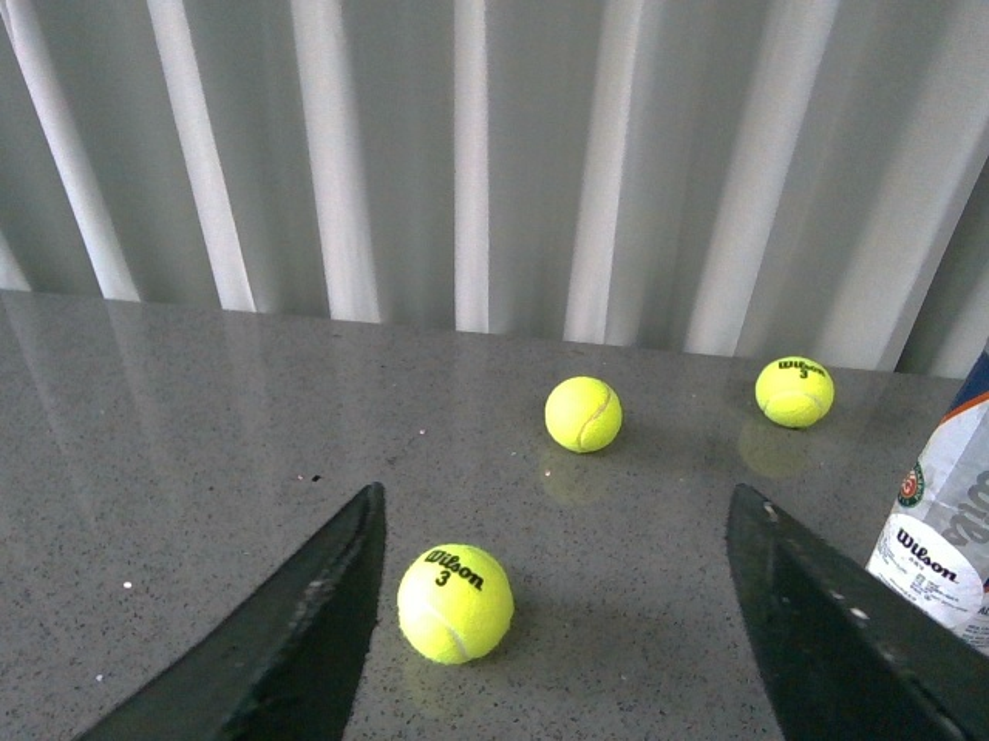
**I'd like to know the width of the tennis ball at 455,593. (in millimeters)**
around 67 mm

